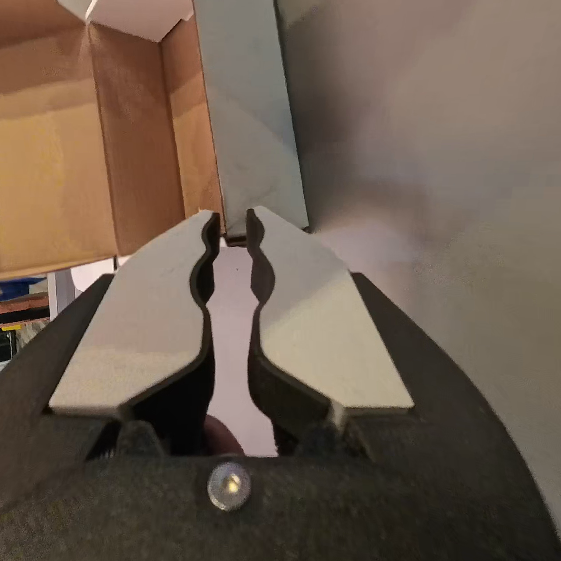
The open mailer box at (26, 139) sits 19 cm from the camera.
The white tabletop at (472, 139) has a depth from the camera of 12 cm.
Point (480, 381) is at a depth of 13 cm.
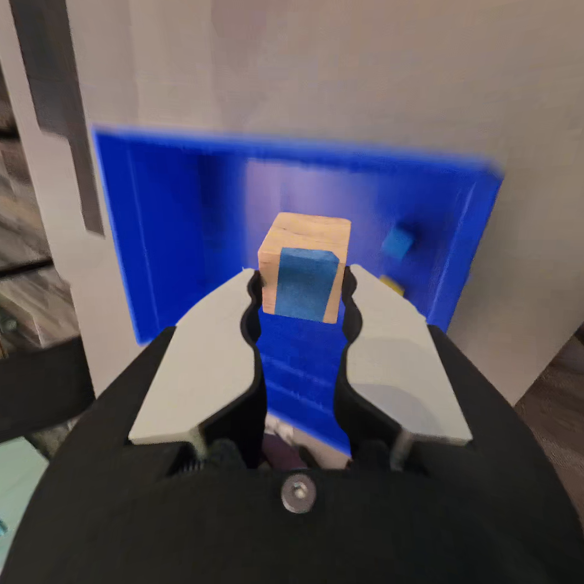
The wooden cube at (304, 270) sits 13 cm from the camera.
The blue cube at (398, 243) has a depth from the camera of 23 cm.
Point (123, 384) is at a depth of 7 cm.
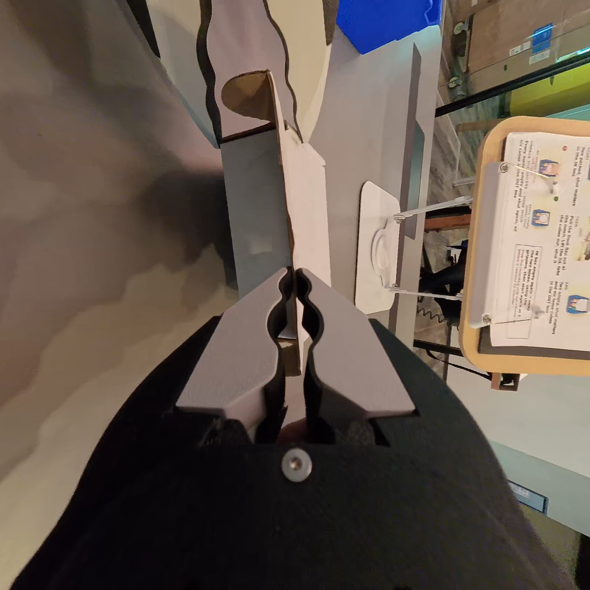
The blue bin at (383, 22) sits 31 cm from the camera.
The wood-framed instruction board at (526, 249) has a depth from the camera of 33 cm.
Point (498, 560) is at a depth of 4 cm.
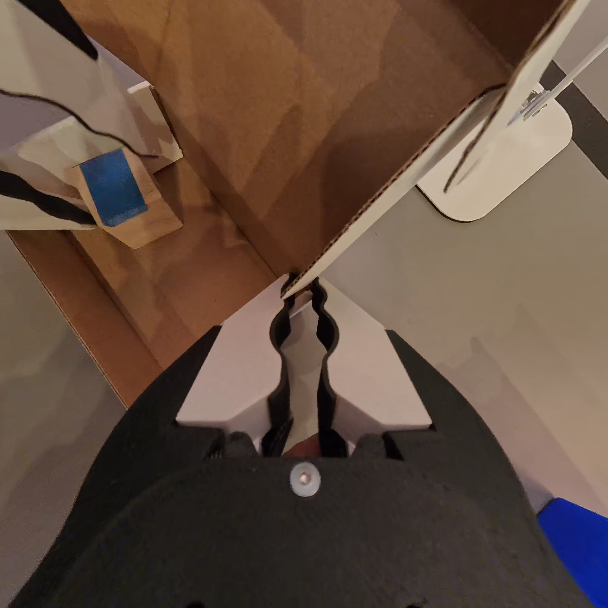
The grey table at (460, 329) sits 20 cm from the camera.
The box floor at (184, 289) has a depth from the camera of 18 cm.
Point (603, 107) is at a depth of 25 cm.
